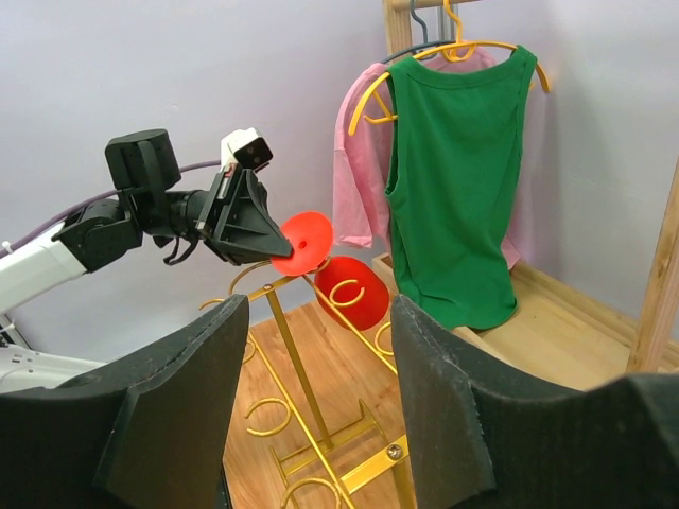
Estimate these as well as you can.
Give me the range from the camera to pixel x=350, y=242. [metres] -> 0.76 metres
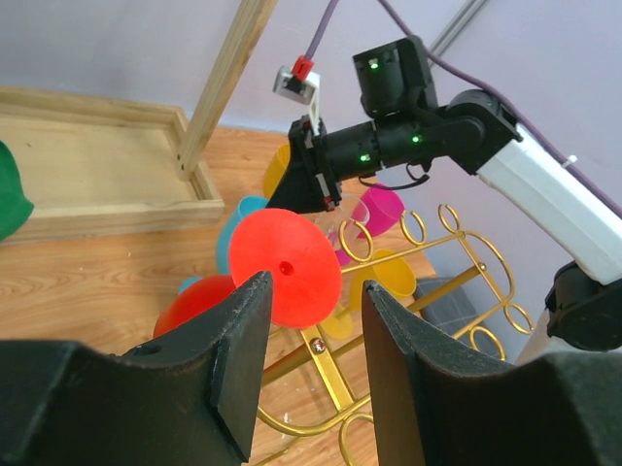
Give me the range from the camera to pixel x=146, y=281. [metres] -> 0.53 metres
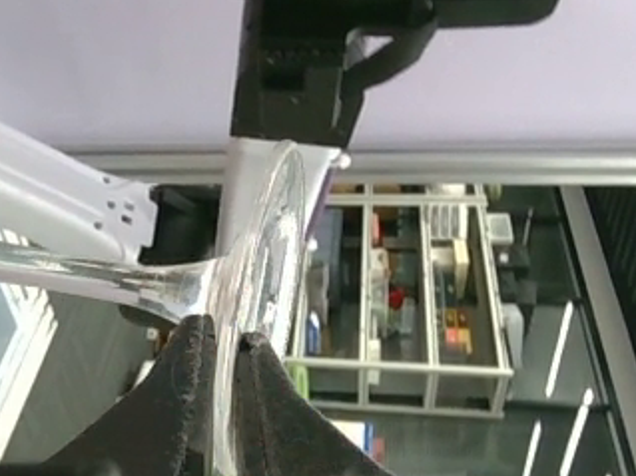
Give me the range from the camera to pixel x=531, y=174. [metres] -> 0.76 metres
